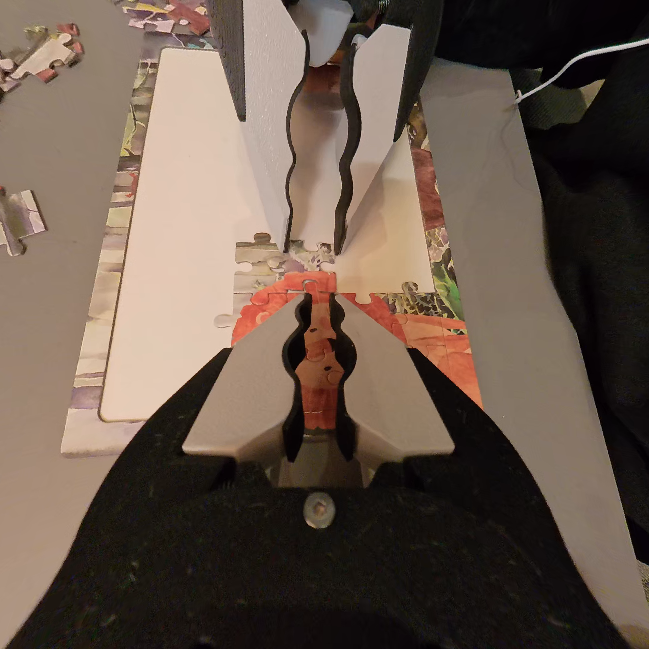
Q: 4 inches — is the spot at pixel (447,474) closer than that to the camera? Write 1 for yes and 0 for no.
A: 1
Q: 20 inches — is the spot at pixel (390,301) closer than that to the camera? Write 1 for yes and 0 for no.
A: 1
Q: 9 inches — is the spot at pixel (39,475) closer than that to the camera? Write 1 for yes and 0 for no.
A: 1
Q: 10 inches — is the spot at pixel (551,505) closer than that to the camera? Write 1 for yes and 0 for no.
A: 1
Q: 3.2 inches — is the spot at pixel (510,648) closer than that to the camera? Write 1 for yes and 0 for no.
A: 1
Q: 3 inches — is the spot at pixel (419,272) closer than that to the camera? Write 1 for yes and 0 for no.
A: 0
